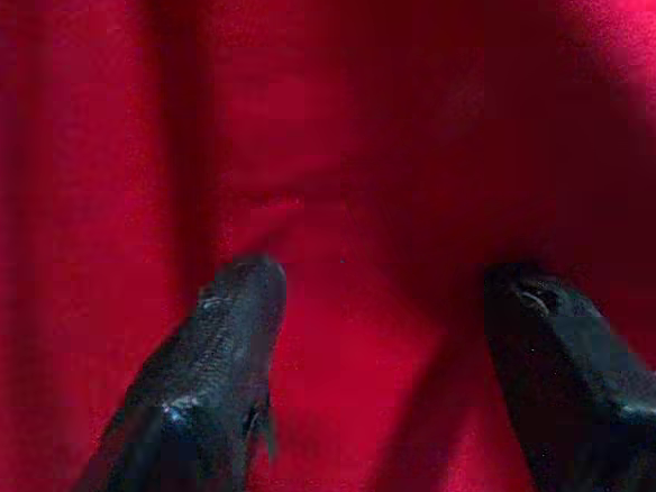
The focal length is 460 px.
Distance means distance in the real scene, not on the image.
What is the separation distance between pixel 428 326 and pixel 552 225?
34 millimetres

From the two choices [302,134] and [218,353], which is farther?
[302,134]

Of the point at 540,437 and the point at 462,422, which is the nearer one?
the point at 540,437

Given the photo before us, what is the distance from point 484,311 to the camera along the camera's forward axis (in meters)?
0.094

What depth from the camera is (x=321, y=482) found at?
4.47 inches

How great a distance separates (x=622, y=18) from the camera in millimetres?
76

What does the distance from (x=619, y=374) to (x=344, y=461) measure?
79 millimetres

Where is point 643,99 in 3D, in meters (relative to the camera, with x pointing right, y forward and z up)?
(0.056, 0.079, 0.026)

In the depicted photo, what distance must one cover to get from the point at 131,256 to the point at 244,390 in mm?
65

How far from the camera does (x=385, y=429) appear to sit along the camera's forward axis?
0.112 meters

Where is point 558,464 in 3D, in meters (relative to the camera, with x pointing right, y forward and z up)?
(0.033, 0.064, -0.031)

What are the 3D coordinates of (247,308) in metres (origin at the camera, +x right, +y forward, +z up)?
(-0.013, 0.076, -0.010)

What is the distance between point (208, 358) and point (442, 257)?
5.5cm

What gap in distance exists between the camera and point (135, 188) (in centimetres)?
11.4

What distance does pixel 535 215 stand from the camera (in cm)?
9.2

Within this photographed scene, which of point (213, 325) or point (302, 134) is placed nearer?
point (213, 325)

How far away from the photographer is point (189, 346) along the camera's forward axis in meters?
0.066

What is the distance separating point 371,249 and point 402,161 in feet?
0.068

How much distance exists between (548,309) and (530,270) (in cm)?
2.2

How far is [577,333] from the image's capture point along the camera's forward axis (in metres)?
0.067

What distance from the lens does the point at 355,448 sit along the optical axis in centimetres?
11.5
